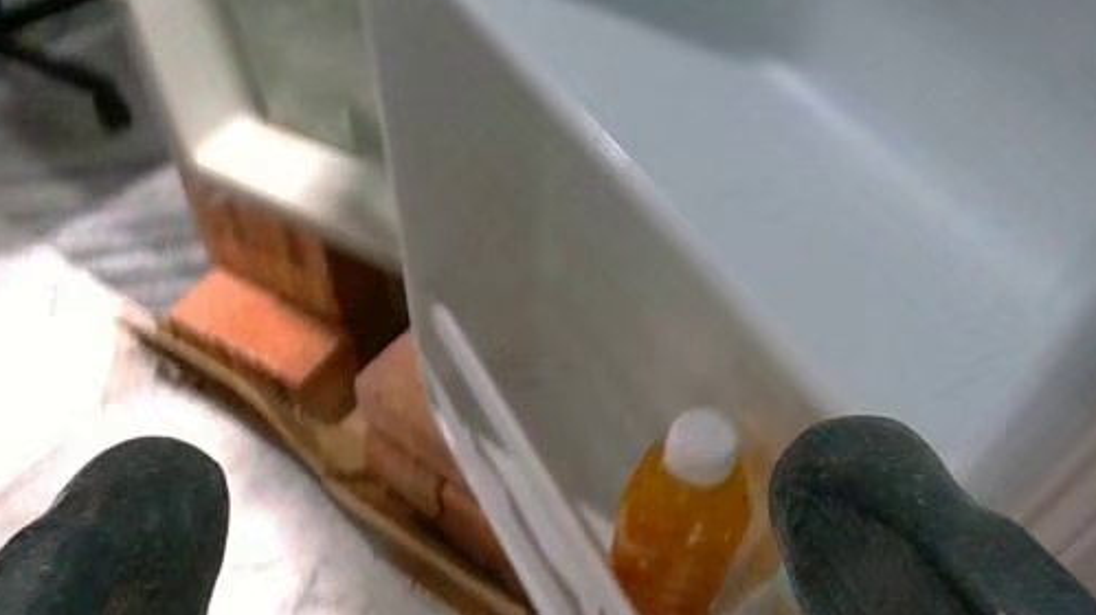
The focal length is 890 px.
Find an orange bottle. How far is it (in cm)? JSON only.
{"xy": [679, 528], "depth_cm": 38.9}
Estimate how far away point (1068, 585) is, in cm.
6.7
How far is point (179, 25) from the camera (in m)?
0.80
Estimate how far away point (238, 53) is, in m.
0.85
